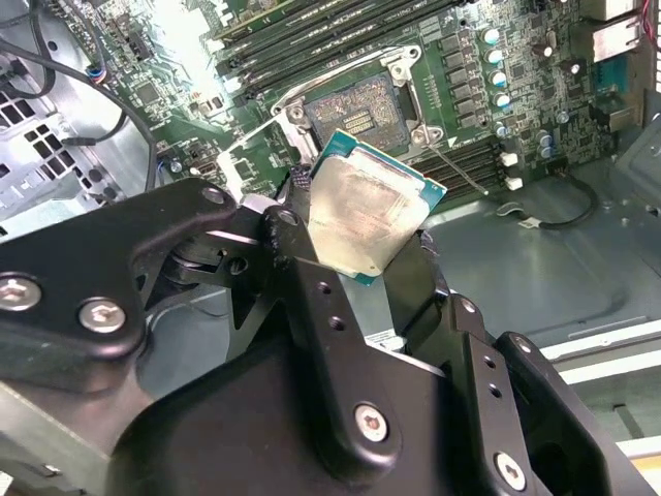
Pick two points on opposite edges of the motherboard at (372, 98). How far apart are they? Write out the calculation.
Physical size ~ 31.3 cm
Edge pixels: (123, 98), (597, 98)
Size in the image = 597 - 123 = 474 px
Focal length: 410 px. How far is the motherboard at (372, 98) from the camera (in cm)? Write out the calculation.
Distance = focal length * physical size / size in the image = 410 * 31.3 / 474 = 27.1 cm
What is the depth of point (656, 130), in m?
0.223
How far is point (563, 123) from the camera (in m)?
0.275
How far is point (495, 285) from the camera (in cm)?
24.6
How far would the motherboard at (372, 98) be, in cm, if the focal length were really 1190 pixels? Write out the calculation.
Distance = focal length * physical size / size in the image = 1190 * 31.3 / 474 = 78.6 cm
